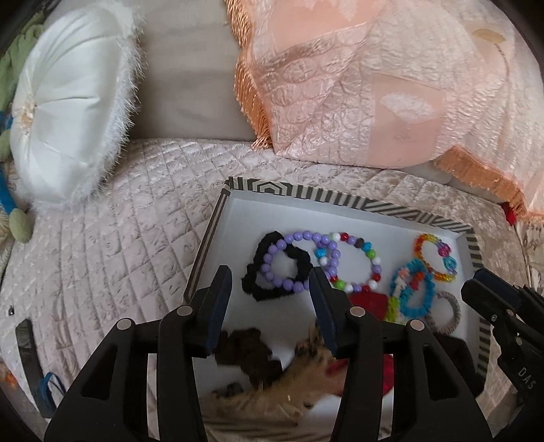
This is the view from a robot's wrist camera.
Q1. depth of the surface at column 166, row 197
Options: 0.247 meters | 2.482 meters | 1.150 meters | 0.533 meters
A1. 0.247 meters

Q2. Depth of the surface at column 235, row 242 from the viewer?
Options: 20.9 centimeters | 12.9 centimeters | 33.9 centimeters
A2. 20.9 centimeters

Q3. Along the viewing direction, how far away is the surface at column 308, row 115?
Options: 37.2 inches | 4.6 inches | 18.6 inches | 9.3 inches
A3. 9.3 inches

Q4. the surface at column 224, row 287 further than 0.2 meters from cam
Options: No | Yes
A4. No

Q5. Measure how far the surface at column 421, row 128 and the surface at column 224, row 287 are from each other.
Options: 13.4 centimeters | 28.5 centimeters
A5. 28.5 centimeters

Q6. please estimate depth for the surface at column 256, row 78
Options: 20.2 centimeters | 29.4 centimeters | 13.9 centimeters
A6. 20.2 centimeters

